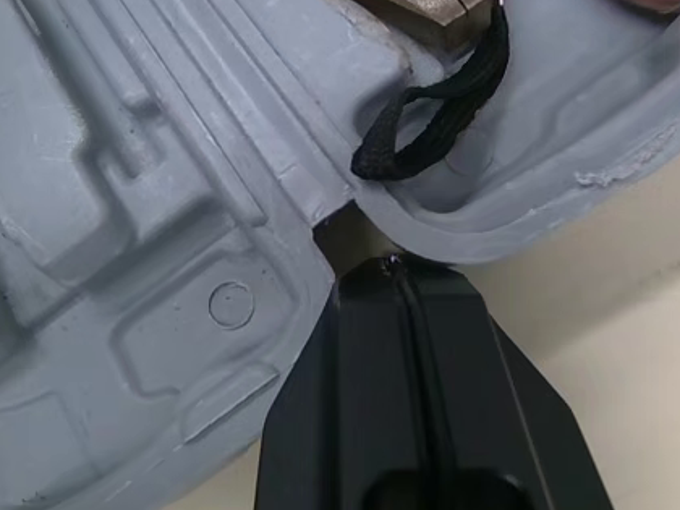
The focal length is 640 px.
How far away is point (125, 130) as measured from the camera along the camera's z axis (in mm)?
110

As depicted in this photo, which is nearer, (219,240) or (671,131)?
(671,131)

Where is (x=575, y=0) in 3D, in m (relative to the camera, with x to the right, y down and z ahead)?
(0.039, -0.042, 0.103)

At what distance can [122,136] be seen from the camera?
0.362 ft

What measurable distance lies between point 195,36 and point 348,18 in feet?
0.087

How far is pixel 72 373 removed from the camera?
11.1cm

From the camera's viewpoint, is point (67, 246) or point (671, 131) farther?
point (67, 246)

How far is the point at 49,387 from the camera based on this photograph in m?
0.111

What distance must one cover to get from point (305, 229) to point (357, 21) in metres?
0.035

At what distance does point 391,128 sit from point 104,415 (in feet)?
0.220

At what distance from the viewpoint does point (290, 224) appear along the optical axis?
9.5 cm

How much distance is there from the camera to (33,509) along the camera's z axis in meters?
0.106

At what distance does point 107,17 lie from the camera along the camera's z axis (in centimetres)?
11.2

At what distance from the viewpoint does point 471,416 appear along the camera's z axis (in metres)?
0.063

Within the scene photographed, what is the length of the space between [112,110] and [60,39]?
0.81 inches

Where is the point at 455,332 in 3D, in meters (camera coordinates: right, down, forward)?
(0.014, 0.009, 0.076)

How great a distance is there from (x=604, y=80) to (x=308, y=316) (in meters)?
0.059

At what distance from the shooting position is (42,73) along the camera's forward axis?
11.3 cm

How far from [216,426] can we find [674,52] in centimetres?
8.7

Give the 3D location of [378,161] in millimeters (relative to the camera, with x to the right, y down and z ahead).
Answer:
(6, -14, 94)

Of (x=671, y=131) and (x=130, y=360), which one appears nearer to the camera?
(x=671, y=131)
